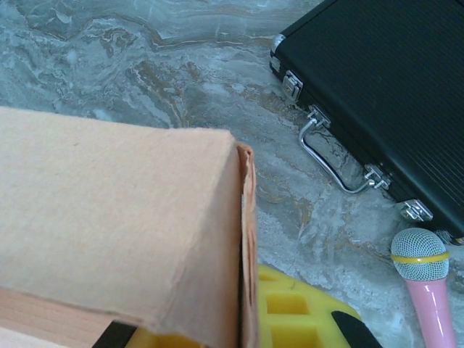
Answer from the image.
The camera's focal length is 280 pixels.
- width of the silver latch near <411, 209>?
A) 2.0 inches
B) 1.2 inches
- B
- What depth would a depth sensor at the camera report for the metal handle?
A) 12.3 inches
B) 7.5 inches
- A
